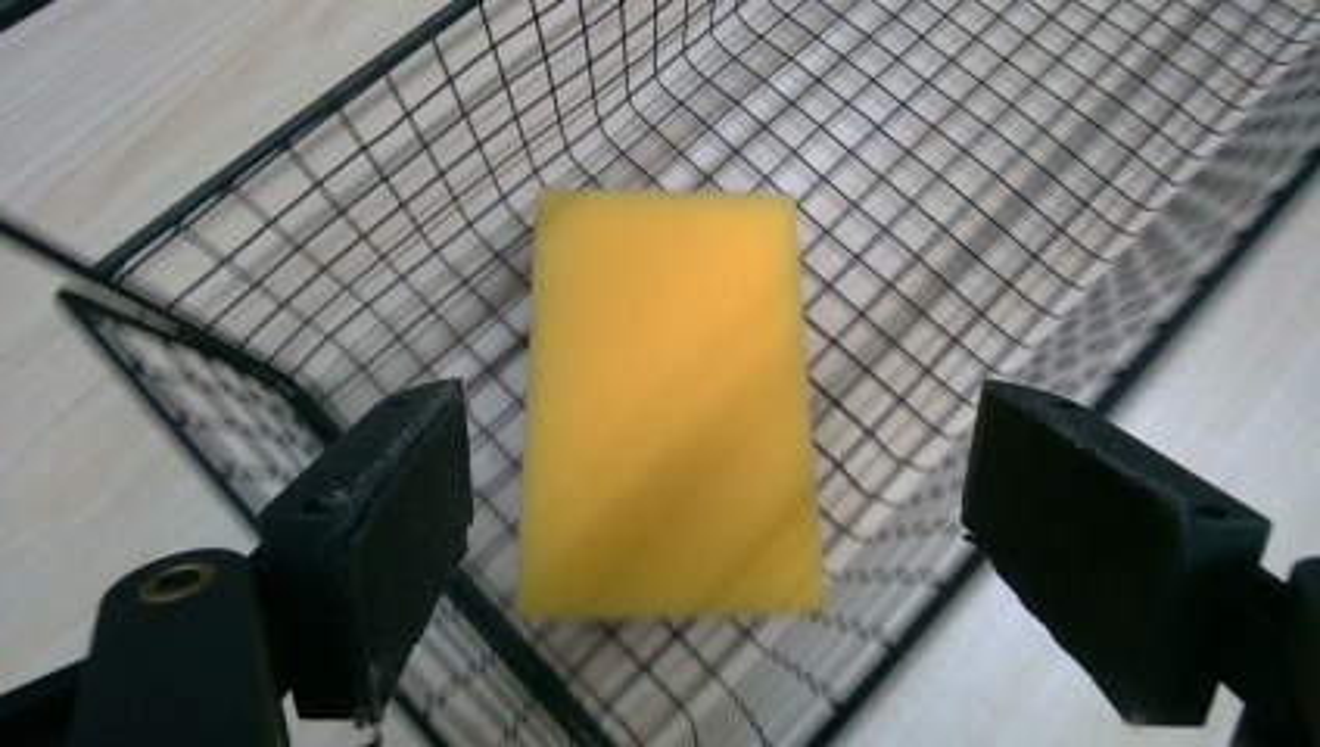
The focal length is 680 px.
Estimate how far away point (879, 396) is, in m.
0.20
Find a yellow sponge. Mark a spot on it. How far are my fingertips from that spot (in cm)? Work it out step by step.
Where the fingertips would meet: at (721, 412), depth ≈ 11.2 cm
Yellow sponge: at (670, 399), depth ≈ 15.6 cm
Ahead = object depth − fingertip depth = 15.6 − 11.2 = 4.4 cm
Right of the fingertips ≈ -0.7 cm
Down from the fingertips ≈ 0.0 cm
Straight-line distance = √(ahead² + right² + down²) = √(4.4² + (-0.7)² + 0.0²) = 4.5 cm
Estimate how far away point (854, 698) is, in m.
0.17
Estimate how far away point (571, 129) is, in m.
0.22
